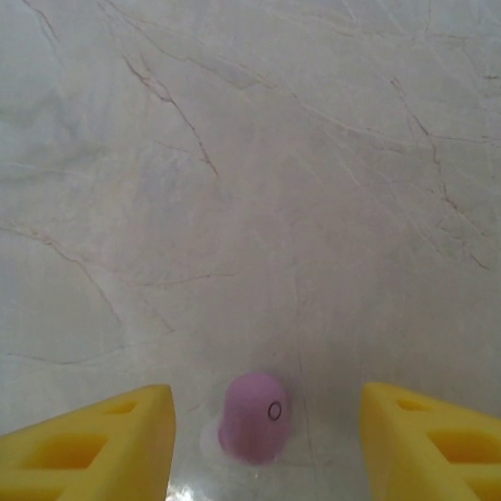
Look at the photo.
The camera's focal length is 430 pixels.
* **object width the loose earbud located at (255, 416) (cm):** 1.7
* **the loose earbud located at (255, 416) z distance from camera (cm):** 9.9
